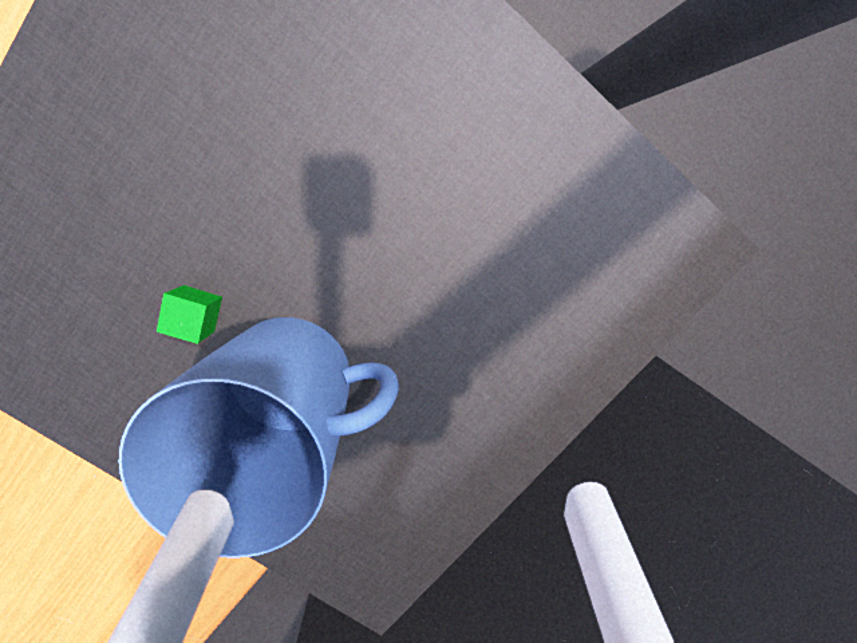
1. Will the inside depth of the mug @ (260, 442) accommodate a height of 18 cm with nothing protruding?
No
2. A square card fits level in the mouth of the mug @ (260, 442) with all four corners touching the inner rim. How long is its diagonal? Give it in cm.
9 cm
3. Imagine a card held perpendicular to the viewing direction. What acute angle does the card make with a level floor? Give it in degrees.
16 deg
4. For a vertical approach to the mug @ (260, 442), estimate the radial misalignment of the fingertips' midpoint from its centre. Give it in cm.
9 cm
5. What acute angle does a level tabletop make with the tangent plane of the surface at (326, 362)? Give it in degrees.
87 deg
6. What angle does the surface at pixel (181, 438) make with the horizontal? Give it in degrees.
88 deg
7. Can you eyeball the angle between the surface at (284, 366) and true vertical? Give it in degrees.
1 deg
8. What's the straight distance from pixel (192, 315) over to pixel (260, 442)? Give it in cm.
9 cm
